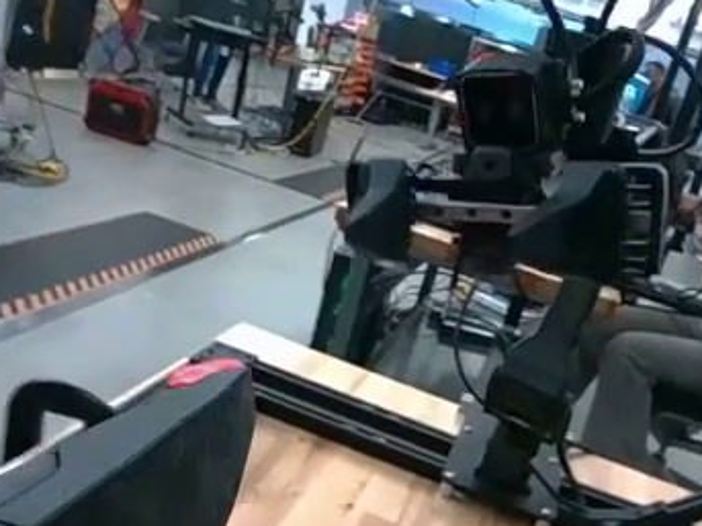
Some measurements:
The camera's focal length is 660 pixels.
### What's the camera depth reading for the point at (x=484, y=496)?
Somewhere near 66.7cm.

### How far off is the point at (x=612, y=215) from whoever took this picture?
It's about 35.5cm away.

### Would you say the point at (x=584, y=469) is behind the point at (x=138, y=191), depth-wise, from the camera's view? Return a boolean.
False

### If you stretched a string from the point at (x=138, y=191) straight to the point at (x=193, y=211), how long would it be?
I get 35.7cm.

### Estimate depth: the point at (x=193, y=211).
406.4cm, roughly.

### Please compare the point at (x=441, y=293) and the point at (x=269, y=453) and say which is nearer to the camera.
The point at (x=269, y=453) is in front.

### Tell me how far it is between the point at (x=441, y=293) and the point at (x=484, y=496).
My estimate is 214.9cm.

